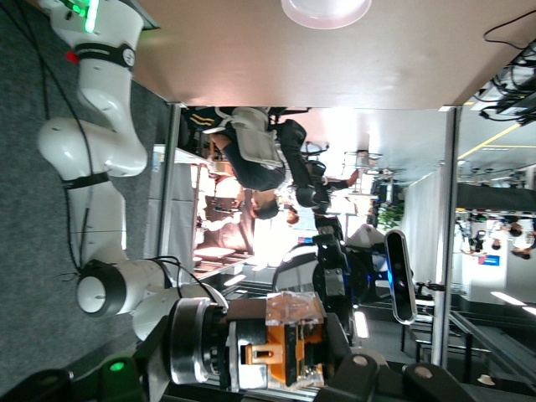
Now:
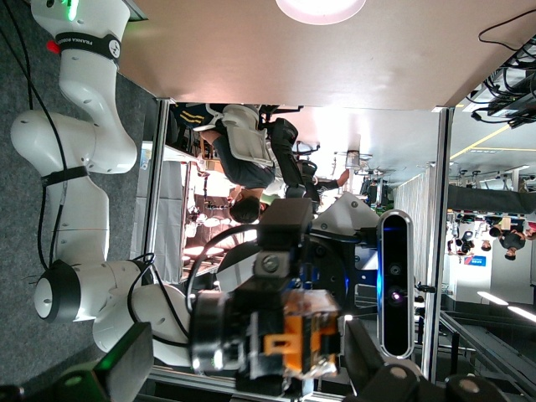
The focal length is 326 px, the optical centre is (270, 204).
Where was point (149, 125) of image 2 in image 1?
[160, 128]
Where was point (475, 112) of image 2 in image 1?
[483, 111]
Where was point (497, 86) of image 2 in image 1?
[504, 84]
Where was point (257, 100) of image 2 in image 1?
[265, 102]
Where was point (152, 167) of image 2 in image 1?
[164, 169]
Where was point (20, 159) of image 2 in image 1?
[42, 164]
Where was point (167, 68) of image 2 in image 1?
[177, 73]
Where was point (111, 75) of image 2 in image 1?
[126, 83]
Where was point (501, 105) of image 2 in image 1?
[509, 103]
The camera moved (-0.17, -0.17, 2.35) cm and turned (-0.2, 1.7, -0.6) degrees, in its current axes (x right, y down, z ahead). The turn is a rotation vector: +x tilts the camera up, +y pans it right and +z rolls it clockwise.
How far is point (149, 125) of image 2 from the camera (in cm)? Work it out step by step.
Match in image 1: (160, 128)
Lens distortion: small
Without the rotation = (160, 128) rotated by (0.2, -1.7, 0.6) degrees = (150, 125)
Shift in x = 150 - 149 = 1 px, too small to triangulate
Depth ~ 148.5 cm
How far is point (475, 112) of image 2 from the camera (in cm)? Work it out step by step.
Match in image 1: (483, 111)
Lens distortion: small
Without the rotation = (483, 111) rotated by (0.2, -1.7, 0.6) degrees = (471, 114)
Shift in x = 471 - 475 = -4 px, too small to triangulate
Depth ~ 121.4 cm
